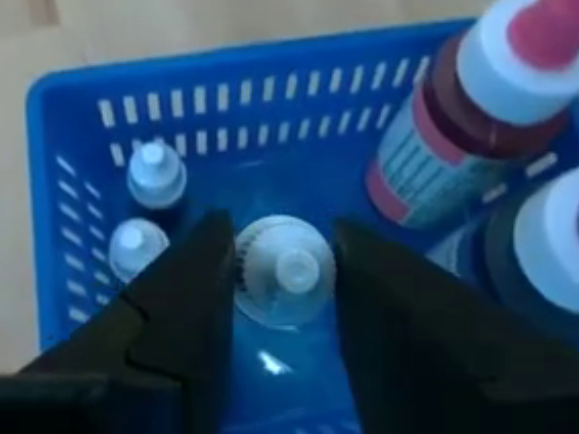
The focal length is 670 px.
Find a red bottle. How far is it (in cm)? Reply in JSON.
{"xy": [483, 115], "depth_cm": 15.4}
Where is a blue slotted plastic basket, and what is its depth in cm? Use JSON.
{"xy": [273, 109], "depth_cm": 21.2}
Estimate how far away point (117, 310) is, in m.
0.072
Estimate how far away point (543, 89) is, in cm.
14.1
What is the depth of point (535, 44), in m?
0.140
